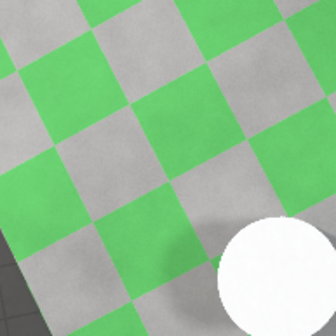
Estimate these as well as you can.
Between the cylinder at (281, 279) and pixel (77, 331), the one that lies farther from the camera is pixel (77, 331).
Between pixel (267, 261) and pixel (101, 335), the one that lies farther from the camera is pixel (101, 335).
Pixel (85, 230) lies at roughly 10 in from the camera.
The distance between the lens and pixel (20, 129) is 11 in.
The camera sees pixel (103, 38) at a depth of 11 in.
